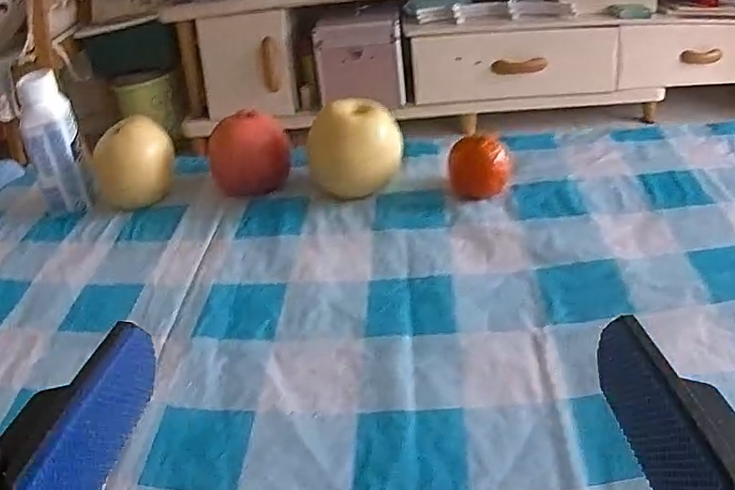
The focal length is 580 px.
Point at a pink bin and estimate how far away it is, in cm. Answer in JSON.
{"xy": [358, 48], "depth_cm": 143.0}
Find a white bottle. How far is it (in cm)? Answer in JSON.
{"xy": [51, 133], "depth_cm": 46.9}
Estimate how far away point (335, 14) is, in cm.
150.5
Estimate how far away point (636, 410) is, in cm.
9.2
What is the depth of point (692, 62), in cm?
145.9
